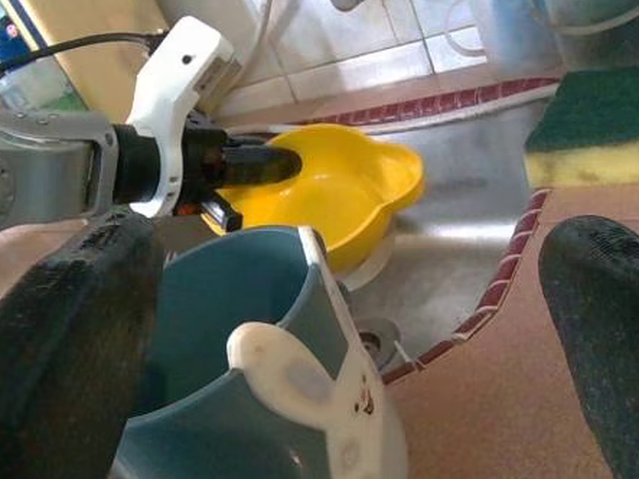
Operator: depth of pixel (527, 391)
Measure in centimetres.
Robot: Roughly 22 cm from the viewpoint.
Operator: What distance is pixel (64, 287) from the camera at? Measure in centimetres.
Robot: About 7 cm.
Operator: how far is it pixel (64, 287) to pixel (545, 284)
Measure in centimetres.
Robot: Just about 8 cm.
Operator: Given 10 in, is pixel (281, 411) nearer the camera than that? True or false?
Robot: true
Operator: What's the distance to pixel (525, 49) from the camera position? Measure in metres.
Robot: It's about 0.46 m away.
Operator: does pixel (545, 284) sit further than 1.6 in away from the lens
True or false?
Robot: true
